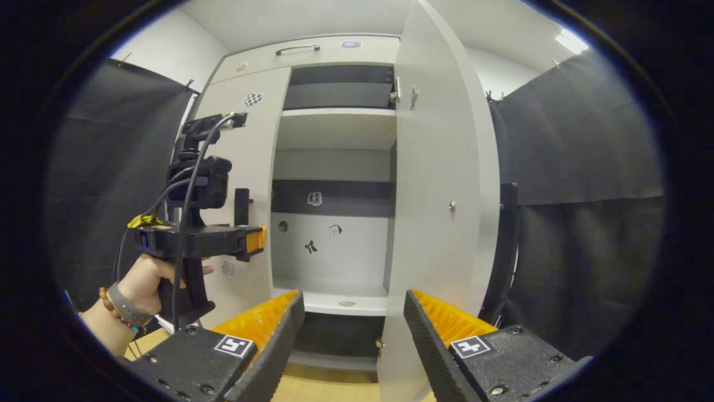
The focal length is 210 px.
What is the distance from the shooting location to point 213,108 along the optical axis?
1.238 feet

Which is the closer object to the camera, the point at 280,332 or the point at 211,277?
the point at 280,332

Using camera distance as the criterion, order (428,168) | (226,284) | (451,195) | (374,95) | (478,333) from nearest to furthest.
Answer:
(478,333) < (451,195) < (428,168) < (226,284) < (374,95)

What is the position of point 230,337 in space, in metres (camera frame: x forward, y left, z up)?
(0.060, 0.056, -0.067)

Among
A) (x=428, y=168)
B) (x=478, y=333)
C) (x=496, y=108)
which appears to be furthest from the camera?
(x=496, y=108)

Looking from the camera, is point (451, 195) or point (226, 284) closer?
point (451, 195)

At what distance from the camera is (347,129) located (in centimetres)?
46.3

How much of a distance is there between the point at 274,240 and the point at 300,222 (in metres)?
0.118

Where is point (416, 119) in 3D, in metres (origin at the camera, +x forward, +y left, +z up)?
(0.235, -0.074, 0.117)

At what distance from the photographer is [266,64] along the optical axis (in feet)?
1.258

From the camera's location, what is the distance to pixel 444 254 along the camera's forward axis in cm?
14.3

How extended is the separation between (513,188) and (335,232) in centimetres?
55.4

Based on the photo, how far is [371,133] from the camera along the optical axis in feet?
1.587

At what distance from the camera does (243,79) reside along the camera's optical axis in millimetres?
381

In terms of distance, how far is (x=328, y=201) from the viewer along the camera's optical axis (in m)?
0.632

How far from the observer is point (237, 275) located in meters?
0.361

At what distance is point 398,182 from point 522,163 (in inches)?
35.85

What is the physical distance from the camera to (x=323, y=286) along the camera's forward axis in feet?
1.871

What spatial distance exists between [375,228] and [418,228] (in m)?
0.409

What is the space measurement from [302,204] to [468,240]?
1.895 ft

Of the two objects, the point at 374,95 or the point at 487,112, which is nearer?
the point at 487,112

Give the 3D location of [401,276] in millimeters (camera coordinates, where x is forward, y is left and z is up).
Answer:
(278, -65, -124)

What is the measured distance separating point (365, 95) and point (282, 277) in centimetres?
69.3
